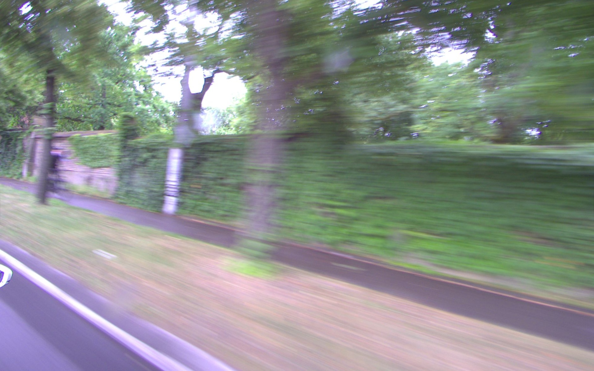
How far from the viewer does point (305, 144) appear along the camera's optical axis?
7.64 metres

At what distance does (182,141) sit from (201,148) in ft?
2.07

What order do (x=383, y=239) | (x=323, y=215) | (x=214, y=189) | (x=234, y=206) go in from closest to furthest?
(x=383, y=239) → (x=323, y=215) → (x=234, y=206) → (x=214, y=189)

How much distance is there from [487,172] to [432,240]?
159 cm

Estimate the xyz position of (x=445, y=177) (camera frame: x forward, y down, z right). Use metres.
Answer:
(6.03, -0.30, 2.90)

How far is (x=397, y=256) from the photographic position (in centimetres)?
653

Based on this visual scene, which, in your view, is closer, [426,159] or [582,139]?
[582,139]

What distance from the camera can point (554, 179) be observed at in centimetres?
527

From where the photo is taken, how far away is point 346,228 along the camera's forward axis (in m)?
7.02

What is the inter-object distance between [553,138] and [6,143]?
2438 centimetres

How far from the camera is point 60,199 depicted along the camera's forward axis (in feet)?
31.4

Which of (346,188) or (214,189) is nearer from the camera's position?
(346,188)

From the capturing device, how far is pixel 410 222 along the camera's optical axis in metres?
6.31

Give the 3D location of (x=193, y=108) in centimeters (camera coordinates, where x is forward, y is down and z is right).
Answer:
(999, -268, -344)

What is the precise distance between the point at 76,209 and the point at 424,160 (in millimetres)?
8660

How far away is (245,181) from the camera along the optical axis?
8552 millimetres

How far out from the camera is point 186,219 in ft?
30.3

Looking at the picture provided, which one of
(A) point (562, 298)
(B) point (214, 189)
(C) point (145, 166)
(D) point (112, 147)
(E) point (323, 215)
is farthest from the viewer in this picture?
(D) point (112, 147)

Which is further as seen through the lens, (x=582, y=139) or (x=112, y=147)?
(x=112, y=147)

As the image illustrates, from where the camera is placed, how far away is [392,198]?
663 cm

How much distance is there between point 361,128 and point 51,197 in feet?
32.0

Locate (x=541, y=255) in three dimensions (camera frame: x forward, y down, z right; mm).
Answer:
(5301, 1029, 4228)

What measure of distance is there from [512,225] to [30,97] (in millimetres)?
21102
